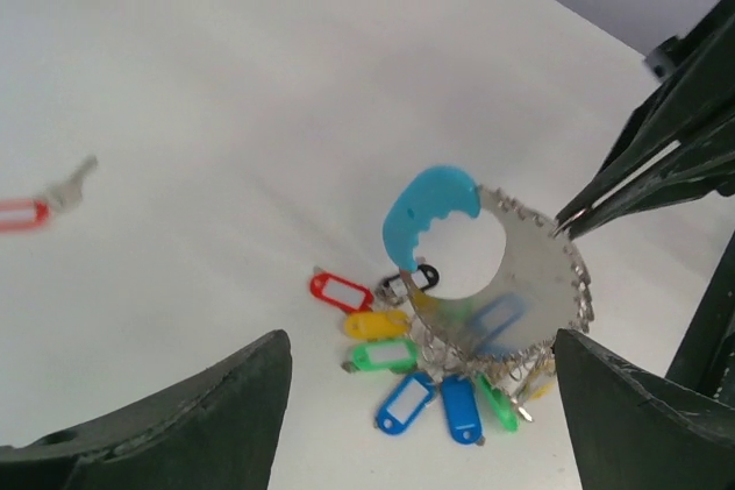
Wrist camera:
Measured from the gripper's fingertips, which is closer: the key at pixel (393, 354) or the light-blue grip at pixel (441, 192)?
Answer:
the light-blue grip
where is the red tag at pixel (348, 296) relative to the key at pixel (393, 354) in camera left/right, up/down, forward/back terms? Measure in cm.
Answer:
left by 4 cm, up by 4 cm, forward by 2 cm
